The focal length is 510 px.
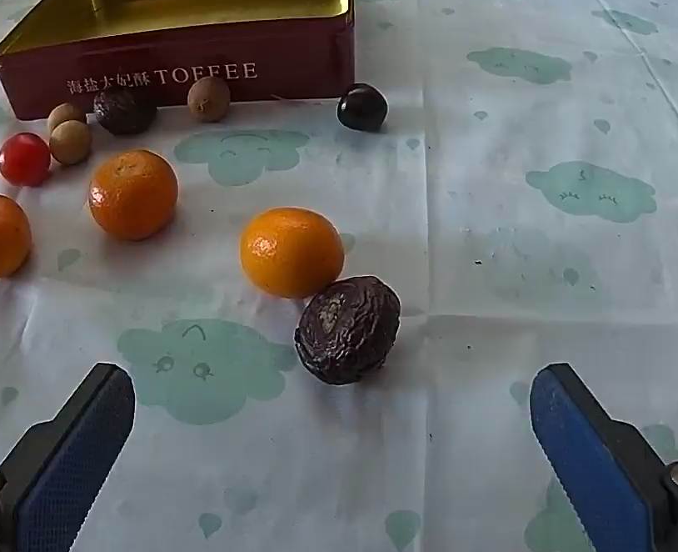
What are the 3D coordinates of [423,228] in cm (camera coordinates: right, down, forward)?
(3.7, -2.1, 22.3)

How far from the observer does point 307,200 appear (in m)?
0.23

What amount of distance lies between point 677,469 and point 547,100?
26.6 centimetres

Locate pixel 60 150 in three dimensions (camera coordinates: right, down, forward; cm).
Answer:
(-15.2, -6.5, 24.4)

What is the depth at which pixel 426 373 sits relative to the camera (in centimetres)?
18.2

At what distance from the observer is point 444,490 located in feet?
0.51

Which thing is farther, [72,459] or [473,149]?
[473,149]

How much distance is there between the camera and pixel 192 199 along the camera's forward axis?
237mm

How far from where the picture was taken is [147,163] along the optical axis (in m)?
0.21

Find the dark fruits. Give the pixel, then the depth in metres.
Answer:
(346, 328), 0.166 metres

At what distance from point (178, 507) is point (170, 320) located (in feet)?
0.25

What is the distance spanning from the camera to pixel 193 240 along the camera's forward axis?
222 millimetres

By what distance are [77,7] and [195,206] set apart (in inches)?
10.87

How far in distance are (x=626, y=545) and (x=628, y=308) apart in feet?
0.50

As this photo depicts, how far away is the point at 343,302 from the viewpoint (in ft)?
0.57

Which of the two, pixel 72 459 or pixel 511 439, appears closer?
pixel 72 459

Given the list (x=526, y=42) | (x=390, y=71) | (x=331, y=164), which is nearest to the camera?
(x=331, y=164)

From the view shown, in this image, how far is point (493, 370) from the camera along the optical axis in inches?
7.17
